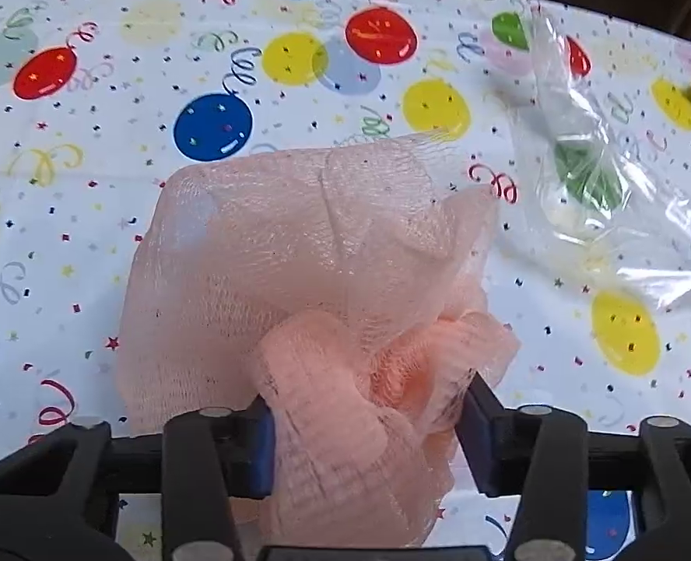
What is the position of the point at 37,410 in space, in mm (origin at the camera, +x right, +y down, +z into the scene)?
(-117, 51, 197)

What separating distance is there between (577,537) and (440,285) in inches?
3.03

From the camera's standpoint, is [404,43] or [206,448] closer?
[206,448]

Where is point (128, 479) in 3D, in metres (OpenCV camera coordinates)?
(-0.036, 0.033, 0.087)

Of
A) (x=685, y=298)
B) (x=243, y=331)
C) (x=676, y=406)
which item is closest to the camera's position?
(x=243, y=331)

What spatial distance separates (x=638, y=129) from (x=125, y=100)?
0.299m

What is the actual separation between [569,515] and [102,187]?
23.7 centimetres

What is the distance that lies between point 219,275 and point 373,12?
257 millimetres

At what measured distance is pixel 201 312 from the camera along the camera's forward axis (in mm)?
133

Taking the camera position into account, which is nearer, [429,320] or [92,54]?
[429,320]

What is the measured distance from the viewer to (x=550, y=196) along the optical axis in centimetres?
28.2

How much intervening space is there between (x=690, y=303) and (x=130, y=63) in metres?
0.323

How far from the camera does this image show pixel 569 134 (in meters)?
0.286

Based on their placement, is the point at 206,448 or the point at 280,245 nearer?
the point at 206,448

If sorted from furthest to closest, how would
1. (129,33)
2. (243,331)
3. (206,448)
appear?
(129,33) → (243,331) → (206,448)

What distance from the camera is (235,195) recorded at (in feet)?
0.454

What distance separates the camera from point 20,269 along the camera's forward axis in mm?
221

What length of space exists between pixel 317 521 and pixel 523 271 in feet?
0.581

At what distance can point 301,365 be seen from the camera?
117mm

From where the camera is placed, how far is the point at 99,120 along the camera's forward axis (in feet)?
0.859

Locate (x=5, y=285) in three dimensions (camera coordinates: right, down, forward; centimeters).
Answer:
(-14.3, 0.4, 21.6)

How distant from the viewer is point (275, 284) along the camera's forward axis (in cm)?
13.0

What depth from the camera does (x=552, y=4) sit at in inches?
14.55
